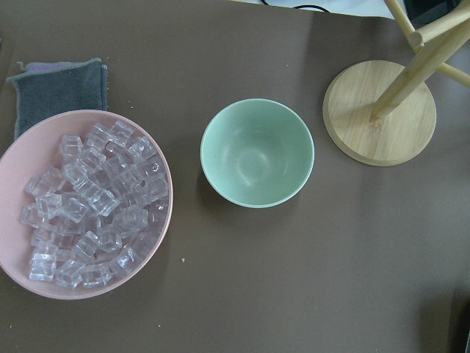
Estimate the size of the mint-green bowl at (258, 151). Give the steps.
True size ≈ 13.4 cm
Edge pixels: (200, 153), (313, 153)
Size in pixels = 313 − 200 = 113 px
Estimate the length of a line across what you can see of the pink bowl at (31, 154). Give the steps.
True size ≈ 19.8 cm
Edge pixels: (86, 110), (86, 297)
Size in pixels = 297 − 110 = 187 px
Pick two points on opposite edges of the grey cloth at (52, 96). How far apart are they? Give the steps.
True size ≈ 12.8 cm
Edge pixels: (17, 101), (106, 90)
Size in pixels = √((106 − 17)² + (101 − 90)²) = 90 px
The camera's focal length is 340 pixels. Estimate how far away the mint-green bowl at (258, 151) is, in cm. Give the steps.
Distance = focal length × true size ÷ size in pixels = 340 × 13.4 ÷ 113 = 40.3 cm
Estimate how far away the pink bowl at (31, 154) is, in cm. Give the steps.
Distance = focal length × true size ÷ size in pixels = 340 × 19.8 ÷ 187 = 36.0 cm
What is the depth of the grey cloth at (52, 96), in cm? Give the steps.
Distance = focal length × true size ÷ size in pixels = 340 × 12.8 ÷ 90 = 48.4 cm
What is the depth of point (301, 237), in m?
0.434
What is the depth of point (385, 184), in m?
0.447
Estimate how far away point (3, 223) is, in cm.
35.8
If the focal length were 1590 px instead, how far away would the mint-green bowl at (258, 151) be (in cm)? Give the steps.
Distance = focal length × true size ÷ size in pixels = 1590 × 13.4 ÷ 113 = 188.5 cm
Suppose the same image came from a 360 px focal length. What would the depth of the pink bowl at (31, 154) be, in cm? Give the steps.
Distance = focal length × true size ÷ size in pixels = 360 × 19.8 ÷ 187 = 38.1 cm
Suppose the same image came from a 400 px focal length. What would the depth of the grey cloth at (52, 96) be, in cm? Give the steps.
Distance = focal length × true size ÷ size in pixels = 400 × 12.8 ÷ 90 = 56.9 cm
